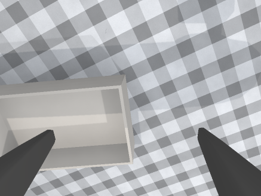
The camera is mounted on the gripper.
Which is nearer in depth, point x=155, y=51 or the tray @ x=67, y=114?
point x=155, y=51
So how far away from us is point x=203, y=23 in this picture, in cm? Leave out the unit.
17.6
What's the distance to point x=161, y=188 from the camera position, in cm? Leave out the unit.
29.7
